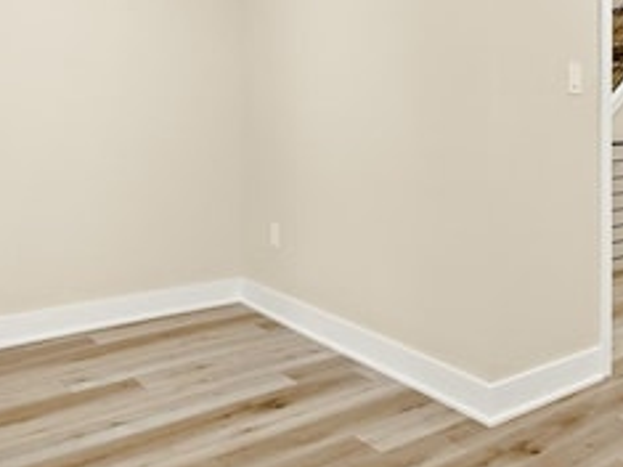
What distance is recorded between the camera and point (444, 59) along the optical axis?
8.95ft

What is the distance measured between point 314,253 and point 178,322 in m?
0.90

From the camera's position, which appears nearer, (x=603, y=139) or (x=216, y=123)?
(x=603, y=139)

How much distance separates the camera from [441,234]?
2850 mm

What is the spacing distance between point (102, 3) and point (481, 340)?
9.02 feet

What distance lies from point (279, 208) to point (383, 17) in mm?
1403

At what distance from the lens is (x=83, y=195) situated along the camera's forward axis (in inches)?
164

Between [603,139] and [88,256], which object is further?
[88,256]

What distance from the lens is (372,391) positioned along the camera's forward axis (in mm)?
3068

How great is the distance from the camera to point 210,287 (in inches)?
180

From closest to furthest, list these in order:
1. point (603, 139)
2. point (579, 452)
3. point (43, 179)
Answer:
point (579, 452), point (603, 139), point (43, 179)

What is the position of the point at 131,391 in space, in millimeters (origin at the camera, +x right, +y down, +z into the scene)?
(-669, 602, 3303)

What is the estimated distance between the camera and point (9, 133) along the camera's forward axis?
3951 mm

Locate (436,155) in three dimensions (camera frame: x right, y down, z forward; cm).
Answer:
(51, -32, 283)

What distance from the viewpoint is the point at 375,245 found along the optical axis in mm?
3298

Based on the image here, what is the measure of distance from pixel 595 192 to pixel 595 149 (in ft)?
0.60

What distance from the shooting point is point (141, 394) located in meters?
3.27

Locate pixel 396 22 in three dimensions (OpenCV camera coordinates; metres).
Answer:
(0.37, -0.92, 3.00)

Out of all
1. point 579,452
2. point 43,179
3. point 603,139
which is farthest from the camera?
point 43,179

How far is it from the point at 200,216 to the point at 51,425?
1.68 metres

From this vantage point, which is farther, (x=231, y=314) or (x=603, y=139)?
(x=231, y=314)

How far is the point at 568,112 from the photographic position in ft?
8.92

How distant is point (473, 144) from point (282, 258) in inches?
68.9
